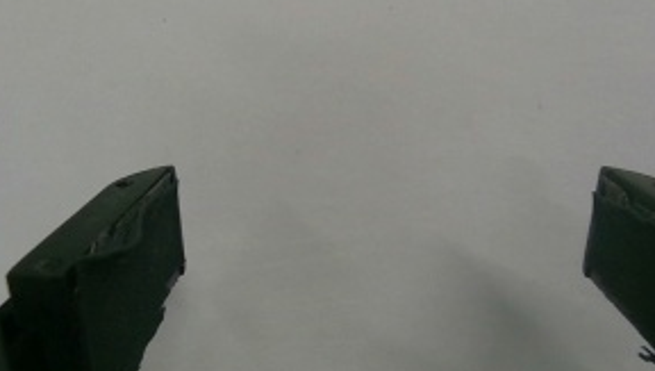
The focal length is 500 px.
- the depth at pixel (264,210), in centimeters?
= 12.3
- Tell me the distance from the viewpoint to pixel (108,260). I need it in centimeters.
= 7.0
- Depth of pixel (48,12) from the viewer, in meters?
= 0.147
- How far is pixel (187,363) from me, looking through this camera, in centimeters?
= 10.7
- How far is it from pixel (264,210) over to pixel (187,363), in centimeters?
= 3.8
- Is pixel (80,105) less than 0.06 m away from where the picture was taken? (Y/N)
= N.
